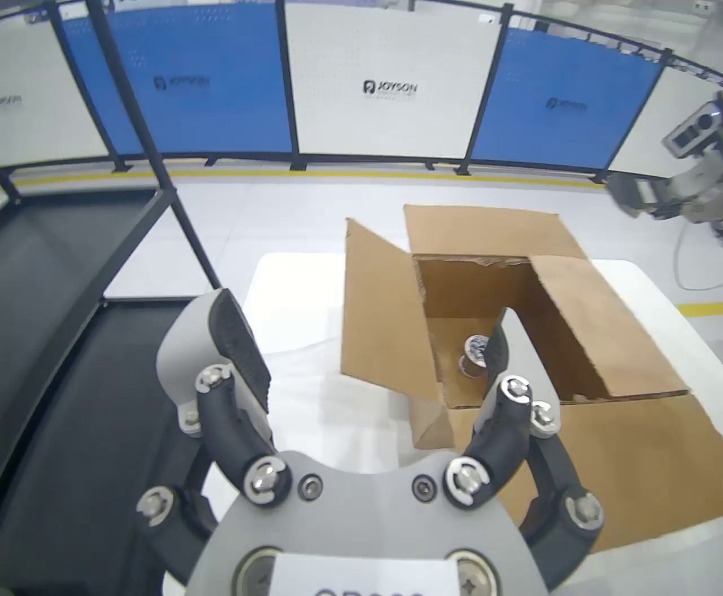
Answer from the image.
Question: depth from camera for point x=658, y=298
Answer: 0.62 m, roughly.

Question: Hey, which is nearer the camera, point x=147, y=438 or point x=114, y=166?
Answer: Point x=147, y=438 is closer.

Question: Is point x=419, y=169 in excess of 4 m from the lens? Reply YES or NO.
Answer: NO

